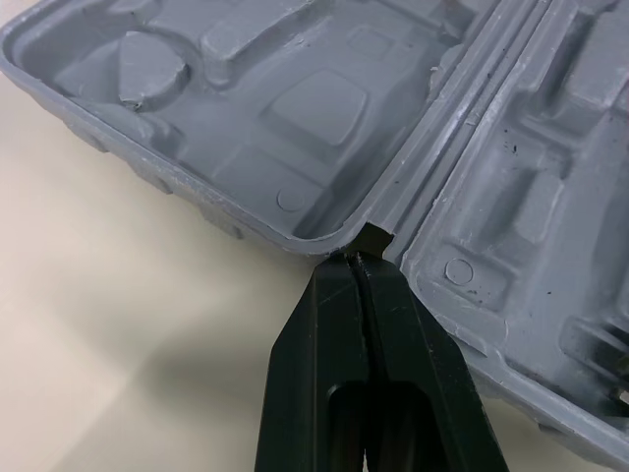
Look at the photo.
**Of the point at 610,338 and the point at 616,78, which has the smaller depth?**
point at 610,338

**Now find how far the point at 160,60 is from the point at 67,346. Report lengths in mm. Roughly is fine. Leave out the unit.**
92

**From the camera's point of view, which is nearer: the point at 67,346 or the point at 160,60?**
point at 67,346

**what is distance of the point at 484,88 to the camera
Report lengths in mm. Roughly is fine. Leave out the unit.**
118

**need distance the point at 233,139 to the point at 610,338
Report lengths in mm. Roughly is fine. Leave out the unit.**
125

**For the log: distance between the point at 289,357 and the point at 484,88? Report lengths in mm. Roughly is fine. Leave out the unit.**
103

